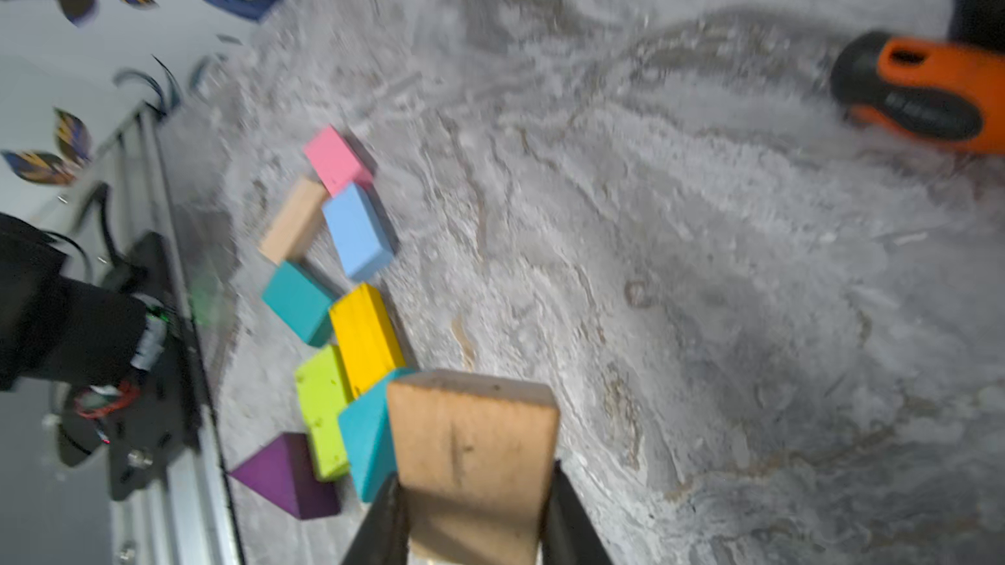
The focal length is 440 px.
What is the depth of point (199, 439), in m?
0.280
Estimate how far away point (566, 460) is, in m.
0.189
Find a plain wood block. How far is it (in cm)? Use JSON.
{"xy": [297, 223], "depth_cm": 29.5}
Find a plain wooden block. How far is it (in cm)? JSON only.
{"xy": [474, 429], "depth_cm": 7.9}
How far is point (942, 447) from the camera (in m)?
0.145
